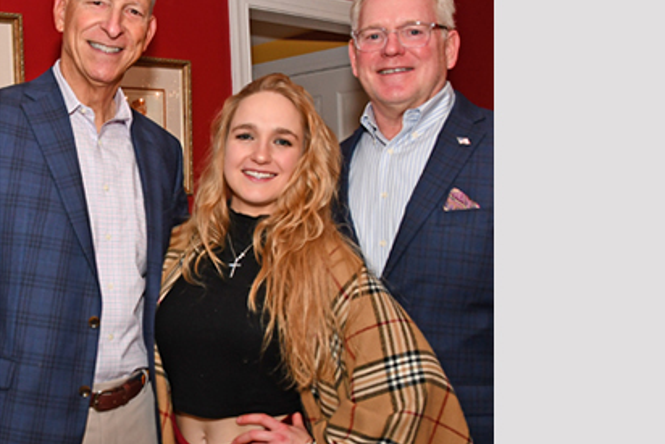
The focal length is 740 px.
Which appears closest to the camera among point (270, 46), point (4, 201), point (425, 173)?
point (4, 201)

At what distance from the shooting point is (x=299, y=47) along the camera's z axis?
470 cm

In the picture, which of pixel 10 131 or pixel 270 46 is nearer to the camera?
pixel 10 131

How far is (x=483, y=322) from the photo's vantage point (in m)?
1.87

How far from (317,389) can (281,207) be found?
449 millimetres

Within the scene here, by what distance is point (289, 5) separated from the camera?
3024 millimetres

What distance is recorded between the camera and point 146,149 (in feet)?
6.36

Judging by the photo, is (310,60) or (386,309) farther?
(310,60)

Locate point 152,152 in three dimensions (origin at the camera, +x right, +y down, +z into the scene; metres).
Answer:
(-0.48, -0.19, 1.96)

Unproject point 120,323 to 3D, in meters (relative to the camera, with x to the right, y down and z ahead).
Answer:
(-0.51, 0.25, 1.76)

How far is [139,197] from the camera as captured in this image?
188 cm

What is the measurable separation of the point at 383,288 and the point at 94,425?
77 centimetres

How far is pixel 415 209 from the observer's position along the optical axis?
1889 millimetres

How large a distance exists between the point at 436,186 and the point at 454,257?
0.19 meters

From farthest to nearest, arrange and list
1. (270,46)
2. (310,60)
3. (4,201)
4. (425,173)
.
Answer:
(270,46)
(310,60)
(425,173)
(4,201)

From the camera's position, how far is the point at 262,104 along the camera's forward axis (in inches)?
72.3

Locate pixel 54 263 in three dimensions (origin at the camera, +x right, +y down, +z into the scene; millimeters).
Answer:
(-630, 93, 1634)

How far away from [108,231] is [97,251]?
56 millimetres

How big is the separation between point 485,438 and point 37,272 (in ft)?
3.80

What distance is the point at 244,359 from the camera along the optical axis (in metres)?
1.71

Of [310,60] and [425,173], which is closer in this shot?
[425,173]

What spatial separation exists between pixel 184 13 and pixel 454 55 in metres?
1.08

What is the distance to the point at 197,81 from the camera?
2754mm
